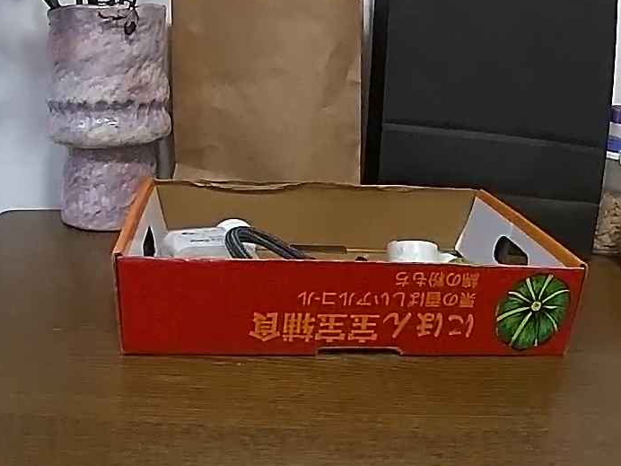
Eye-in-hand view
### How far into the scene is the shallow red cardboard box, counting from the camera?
435 millimeters

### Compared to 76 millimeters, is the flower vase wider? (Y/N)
Y

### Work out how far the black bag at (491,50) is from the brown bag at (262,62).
241 millimeters

